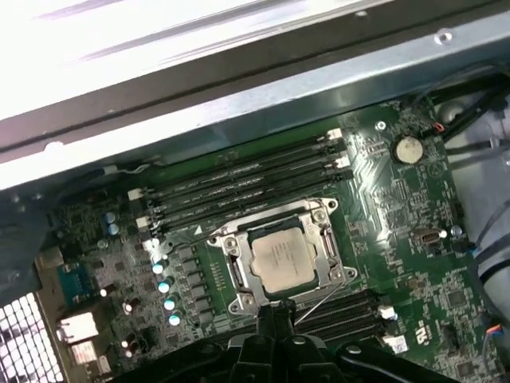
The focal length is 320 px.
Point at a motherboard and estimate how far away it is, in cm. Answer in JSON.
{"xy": [340, 203], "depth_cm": 24.3}
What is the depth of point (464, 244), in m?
0.24
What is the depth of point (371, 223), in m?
0.24
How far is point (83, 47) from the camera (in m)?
0.25
